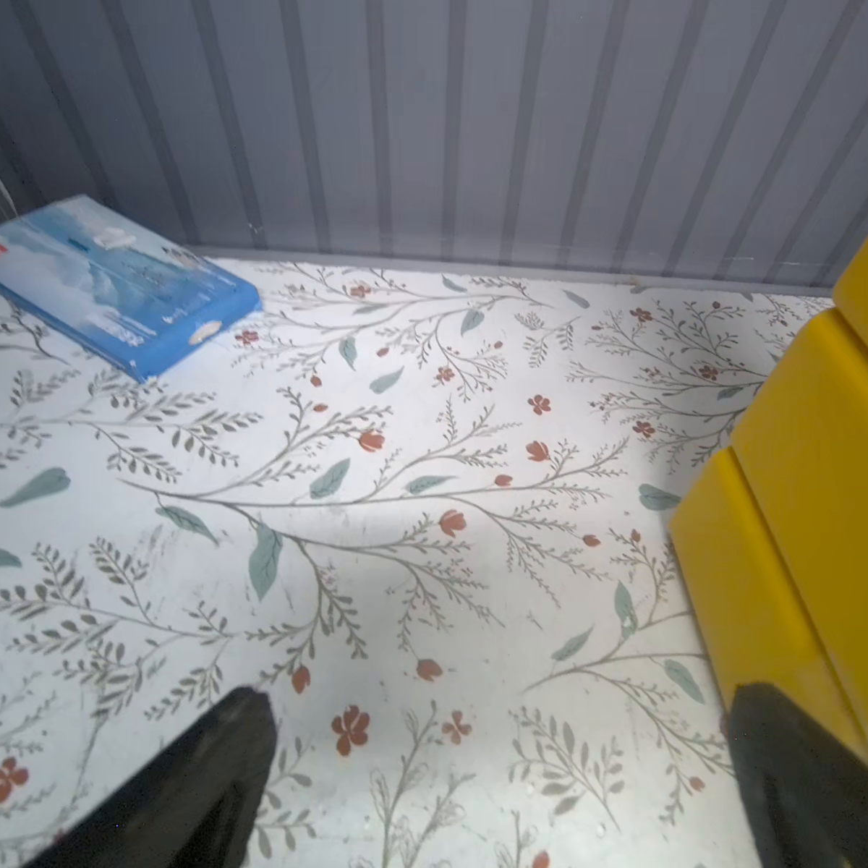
The blue box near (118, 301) is the target. How far do I shift sideways and vertically to align? Answer: 25.4cm left, 1.5cm up
How far must I push the gripper forward so the fingertips line up with the blue box? Answer: 26.9cm
